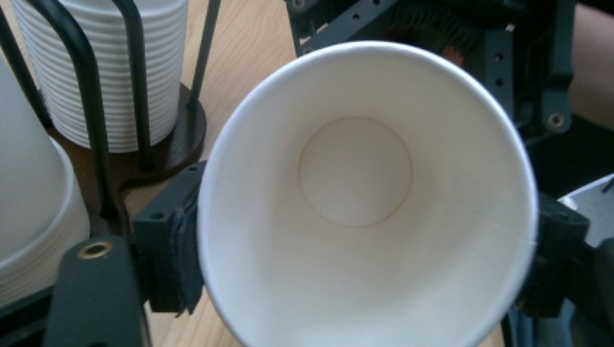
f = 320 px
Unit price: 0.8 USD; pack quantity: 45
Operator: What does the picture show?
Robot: A dark gripper holds an empty white cup, seen from above, with stacks of white cups in a dark holder beside it on a light wood surface.
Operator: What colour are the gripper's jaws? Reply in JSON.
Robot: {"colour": "black"}
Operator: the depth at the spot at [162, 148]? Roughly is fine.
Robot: 22cm
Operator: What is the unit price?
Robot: The unit price is 0.8 USD.
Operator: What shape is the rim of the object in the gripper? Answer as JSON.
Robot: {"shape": "round"}
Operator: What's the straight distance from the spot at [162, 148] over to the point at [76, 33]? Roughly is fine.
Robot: 12cm
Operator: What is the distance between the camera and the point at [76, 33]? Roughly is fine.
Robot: 10cm
